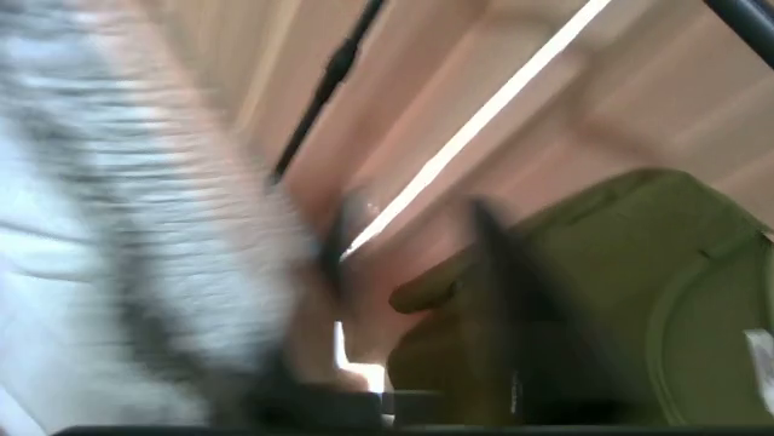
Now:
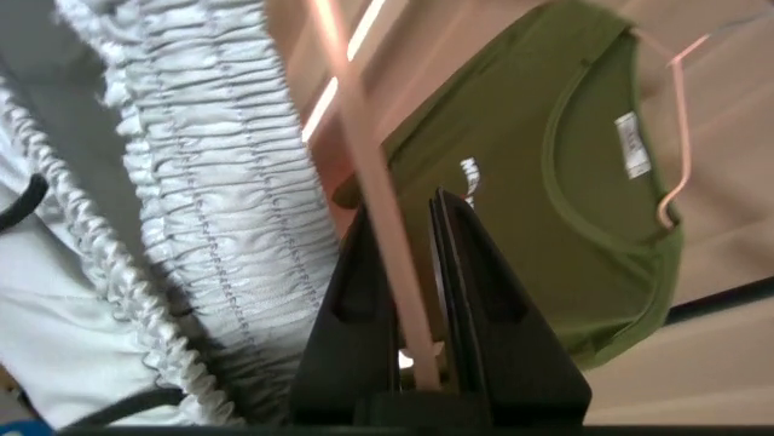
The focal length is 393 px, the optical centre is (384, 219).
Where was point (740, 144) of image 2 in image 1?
out of view
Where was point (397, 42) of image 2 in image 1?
[479, 171]
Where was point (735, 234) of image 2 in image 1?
out of view
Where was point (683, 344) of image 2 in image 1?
out of view
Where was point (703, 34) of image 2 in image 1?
out of view
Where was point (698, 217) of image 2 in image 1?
out of view
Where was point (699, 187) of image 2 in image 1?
out of view
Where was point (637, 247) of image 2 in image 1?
out of view
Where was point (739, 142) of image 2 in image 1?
out of view
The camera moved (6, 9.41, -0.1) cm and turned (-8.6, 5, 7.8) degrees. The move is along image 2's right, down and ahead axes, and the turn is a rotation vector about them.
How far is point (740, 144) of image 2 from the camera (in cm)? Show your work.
In image 1: out of view, so can't triangulate
Estimated depth: about 51.7 cm
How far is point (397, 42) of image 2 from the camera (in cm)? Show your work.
In image 1: (479, 171)
Lens distortion: small
Without the rotation = (479, 171) rotated by (8.6, -5, -7.8) degrees = (434, 101)
Parallax in y = 101 - 42 = 59 px
Pixels from centre = 101 - 219 = -118 px
Depth = (focal length * move down - pixels from centre * move ahead) / parallax = (393 * 9.41 - (-118) * (-0.1)) / 59 = (3698.13 - 11.8) / 59 = 3686.33 / 59 = 62.5 cm
